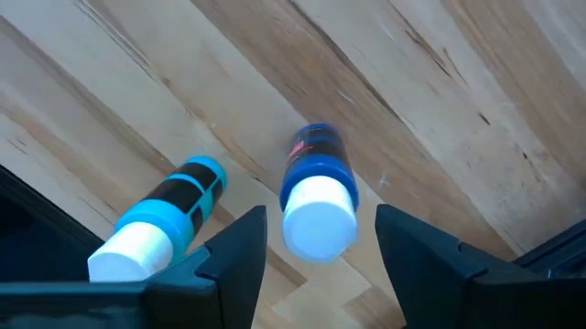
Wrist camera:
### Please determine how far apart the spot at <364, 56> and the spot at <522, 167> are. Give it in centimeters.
About 12.6 centimeters apart.

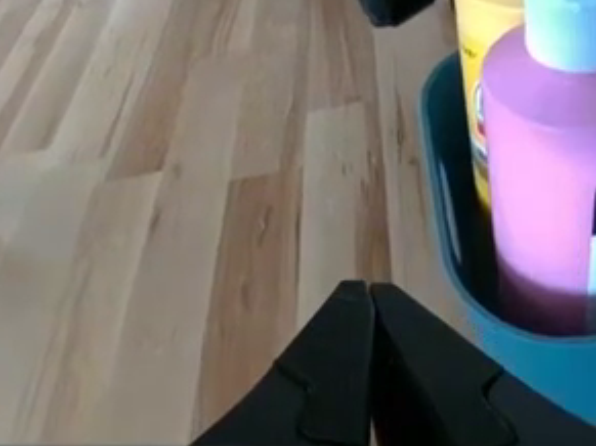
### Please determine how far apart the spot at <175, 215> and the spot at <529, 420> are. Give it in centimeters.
About 31.8 centimeters apart.

